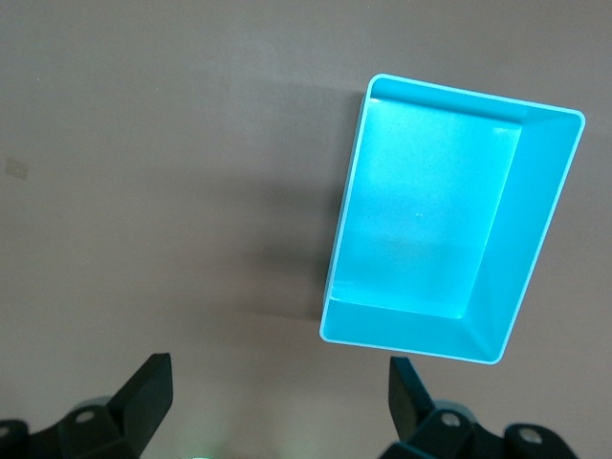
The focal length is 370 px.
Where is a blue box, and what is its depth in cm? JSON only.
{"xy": [457, 171], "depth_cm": 50.4}
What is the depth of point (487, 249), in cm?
52.9
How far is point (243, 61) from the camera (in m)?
0.47
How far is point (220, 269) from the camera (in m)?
0.54
